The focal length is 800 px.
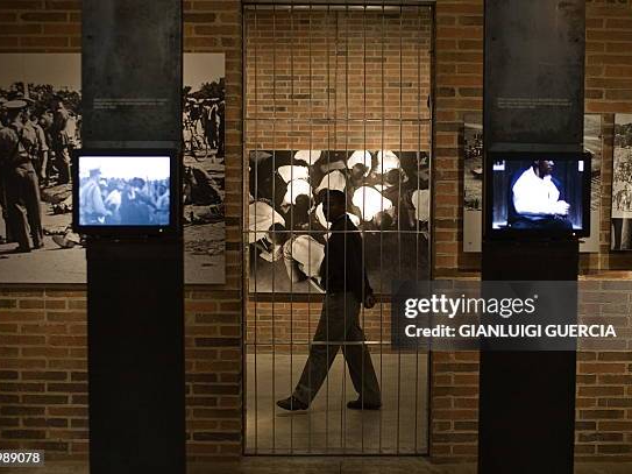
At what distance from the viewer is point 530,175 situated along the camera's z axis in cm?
372

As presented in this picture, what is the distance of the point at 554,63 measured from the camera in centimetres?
380

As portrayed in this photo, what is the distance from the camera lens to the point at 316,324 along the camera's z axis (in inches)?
325

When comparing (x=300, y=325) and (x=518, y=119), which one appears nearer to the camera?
(x=518, y=119)

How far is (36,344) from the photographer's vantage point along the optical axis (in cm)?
556

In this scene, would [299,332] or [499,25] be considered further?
[299,332]

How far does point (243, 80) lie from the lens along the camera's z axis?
5.49 meters

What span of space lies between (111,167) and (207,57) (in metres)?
1.87

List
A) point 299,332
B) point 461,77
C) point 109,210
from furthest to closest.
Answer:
1. point 299,332
2. point 461,77
3. point 109,210

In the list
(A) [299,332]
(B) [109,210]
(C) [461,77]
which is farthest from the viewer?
(A) [299,332]

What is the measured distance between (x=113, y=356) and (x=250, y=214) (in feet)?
13.9

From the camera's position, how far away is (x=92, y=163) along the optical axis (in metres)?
3.73

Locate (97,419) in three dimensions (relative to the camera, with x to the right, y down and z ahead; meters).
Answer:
(-1.07, 0.90, 3.92)

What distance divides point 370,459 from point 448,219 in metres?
1.81

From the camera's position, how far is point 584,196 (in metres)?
3.74

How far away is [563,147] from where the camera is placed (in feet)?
12.6

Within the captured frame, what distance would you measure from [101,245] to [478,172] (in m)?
2.69

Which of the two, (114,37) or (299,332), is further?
(299,332)

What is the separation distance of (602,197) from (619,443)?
68.5 inches

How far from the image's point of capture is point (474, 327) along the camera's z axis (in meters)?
5.79

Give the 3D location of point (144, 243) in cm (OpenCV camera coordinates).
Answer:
(-82, 3, 384)

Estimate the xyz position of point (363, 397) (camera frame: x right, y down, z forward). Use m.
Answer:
(0.38, 1.29, 6.39)

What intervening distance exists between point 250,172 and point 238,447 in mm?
3369
